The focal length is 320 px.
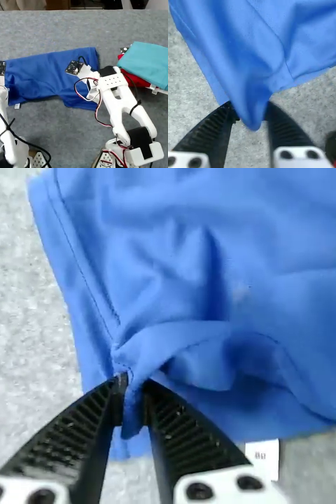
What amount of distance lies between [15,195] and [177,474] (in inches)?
6.62

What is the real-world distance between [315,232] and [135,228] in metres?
0.075

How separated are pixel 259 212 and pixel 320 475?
0.109m

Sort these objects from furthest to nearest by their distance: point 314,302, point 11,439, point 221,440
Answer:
1. point 11,439
2. point 314,302
3. point 221,440

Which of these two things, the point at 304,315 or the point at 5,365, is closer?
the point at 304,315

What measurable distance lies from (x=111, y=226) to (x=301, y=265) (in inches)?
3.32

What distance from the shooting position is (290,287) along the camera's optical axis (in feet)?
0.422

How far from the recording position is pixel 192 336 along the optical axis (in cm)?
12.4

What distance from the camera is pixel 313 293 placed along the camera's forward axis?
127 millimetres

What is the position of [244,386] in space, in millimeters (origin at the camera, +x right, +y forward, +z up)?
(31, 132, -20)

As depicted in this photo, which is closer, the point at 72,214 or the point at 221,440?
the point at 221,440

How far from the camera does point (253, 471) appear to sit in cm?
7.9

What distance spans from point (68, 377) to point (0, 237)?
8.8cm

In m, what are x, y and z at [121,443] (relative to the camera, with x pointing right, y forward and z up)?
(-0.022, 0.150, -0.051)

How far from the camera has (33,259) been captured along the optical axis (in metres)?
0.167

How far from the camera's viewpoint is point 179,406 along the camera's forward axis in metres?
0.109

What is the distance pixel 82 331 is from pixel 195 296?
5.5 cm

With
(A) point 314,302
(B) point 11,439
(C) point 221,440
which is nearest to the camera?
(C) point 221,440

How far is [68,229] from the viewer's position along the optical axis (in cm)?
14.9

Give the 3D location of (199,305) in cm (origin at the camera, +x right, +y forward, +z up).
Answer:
(1.3, 13.1, 1.2)

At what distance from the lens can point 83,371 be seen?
0.494ft

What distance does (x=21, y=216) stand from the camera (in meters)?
0.169

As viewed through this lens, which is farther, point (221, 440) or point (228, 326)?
point (228, 326)
